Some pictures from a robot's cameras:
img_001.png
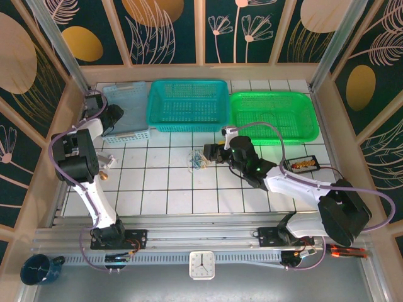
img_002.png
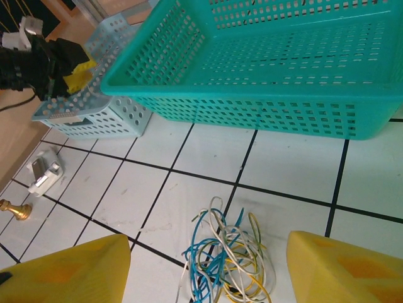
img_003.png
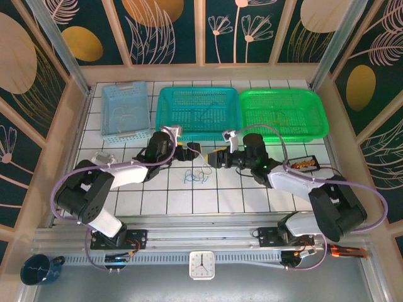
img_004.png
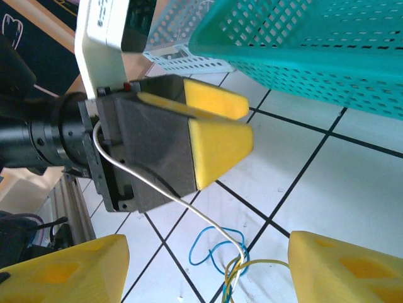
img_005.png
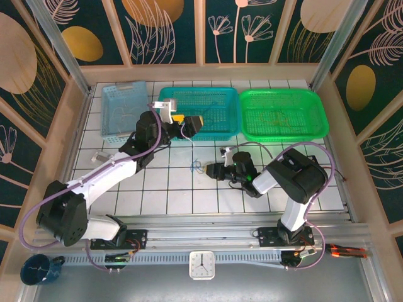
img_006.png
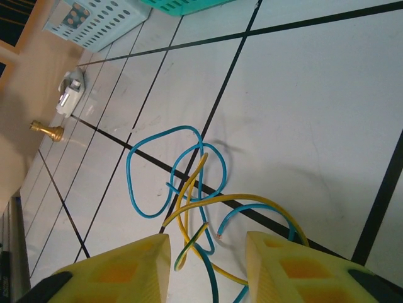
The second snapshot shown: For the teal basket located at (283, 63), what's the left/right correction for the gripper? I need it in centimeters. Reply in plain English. It's 11.2 cm right.
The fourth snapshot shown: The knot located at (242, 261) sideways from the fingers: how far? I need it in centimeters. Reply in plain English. 3.5 cm right.
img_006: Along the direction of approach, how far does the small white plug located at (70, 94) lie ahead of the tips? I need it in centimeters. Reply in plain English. Close to 33.3 cm.
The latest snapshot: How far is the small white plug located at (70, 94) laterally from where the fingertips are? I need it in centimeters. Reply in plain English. I'd say 21.5 cm left.
